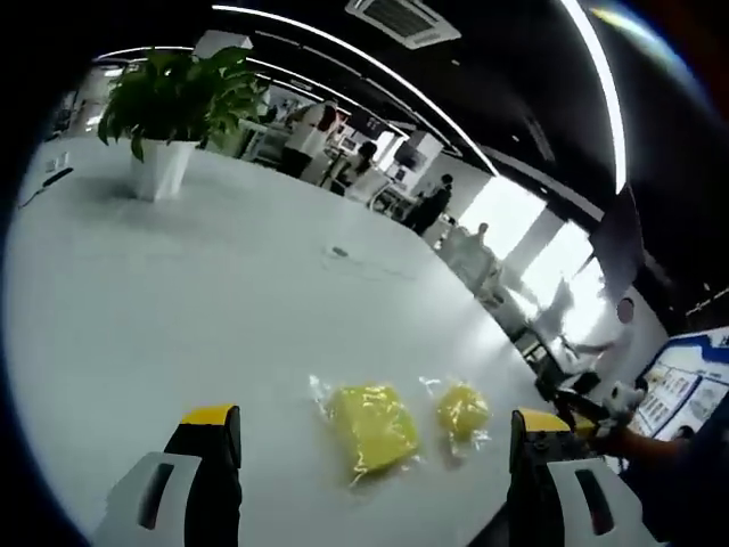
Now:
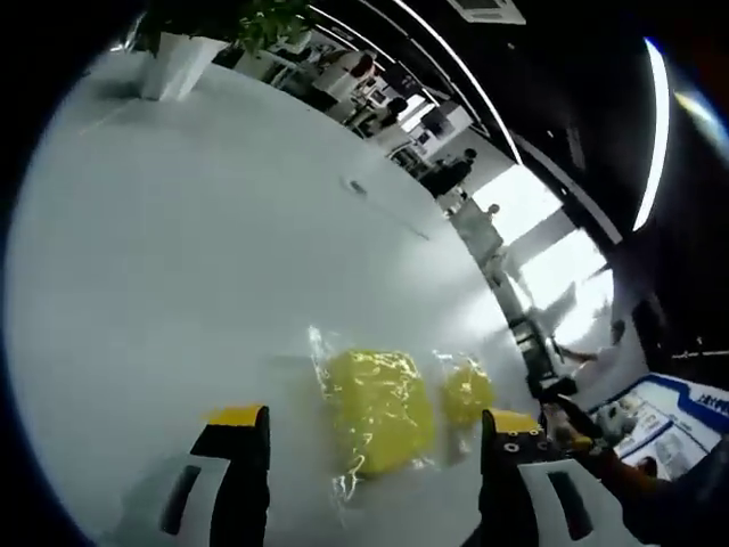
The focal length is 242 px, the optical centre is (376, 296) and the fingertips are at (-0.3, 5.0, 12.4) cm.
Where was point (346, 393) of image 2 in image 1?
[341, 418]
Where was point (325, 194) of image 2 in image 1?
[311, 265]
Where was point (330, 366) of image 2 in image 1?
[329, 403]
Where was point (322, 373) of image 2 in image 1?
[325, 409]
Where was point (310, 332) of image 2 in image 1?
[310, 379]
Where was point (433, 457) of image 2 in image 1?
[430, 464]
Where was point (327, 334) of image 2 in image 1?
[323, 378]
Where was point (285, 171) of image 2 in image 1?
[275, 252]
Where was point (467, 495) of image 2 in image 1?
[472, 494]
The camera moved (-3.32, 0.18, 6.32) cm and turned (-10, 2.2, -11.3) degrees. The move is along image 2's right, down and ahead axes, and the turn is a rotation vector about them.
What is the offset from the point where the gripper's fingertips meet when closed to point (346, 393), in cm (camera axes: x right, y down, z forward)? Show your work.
Same point in image 1: (341, 418)
Lens distortion: too large to triangulate
Depth by eye ~ 14.7 cm
Right of the camera ~ -1.9 cm
Down from the camera ~ 6.2 cm
From the fingertips = (right, down, depth) - fingertips = (-1.9, 6.2, 14.7) - (-0.3, 5.0, 12.4) = (-1.6, 1.2, 2.3) cm
Between the fingers? no
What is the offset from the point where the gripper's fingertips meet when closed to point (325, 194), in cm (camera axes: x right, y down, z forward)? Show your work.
Same point in image 1: (311, 265)
Lens distortion: too large to triangulate
Depth by eye ~ 29.2 cm
Right of the camera ~ -6.7 cm
Down from the camera ~ -13.4 cm
From the fingertips = (right, down, depth) - fingertips = (-6.7, -13.4, 29.2) - (-0.3, 5.0, 12.4) = (-6.4, -18.4, 16.8) cm
Between the fingers? no
